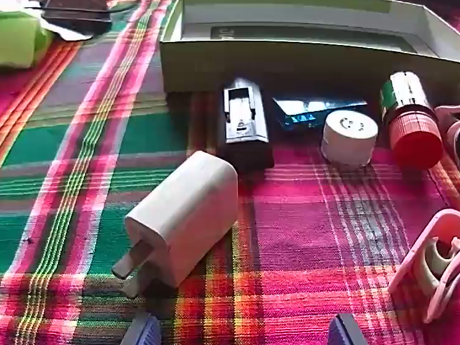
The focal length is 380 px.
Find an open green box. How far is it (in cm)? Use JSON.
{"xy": [325, 62], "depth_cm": 21.6}
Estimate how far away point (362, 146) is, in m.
0.176
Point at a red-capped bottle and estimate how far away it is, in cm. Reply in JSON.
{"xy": [411, 120], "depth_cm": 17.2}
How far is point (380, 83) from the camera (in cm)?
22.7
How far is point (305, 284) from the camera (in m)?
0.140
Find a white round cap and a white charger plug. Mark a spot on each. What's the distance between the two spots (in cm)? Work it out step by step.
White round cap: at (348, 139), depth ≈ 17.3 cm
White charger plug: at (183, 225), depth ≈ 12.1 cm
Offset in the image plane ≈ 8.0 cm
Depth offset = 17.3 − 12.1 = 5.2 cm
Distance = √(offset in the image plane² + depth offset²) = √(8.0² + 5.2²) = 9.5 cm
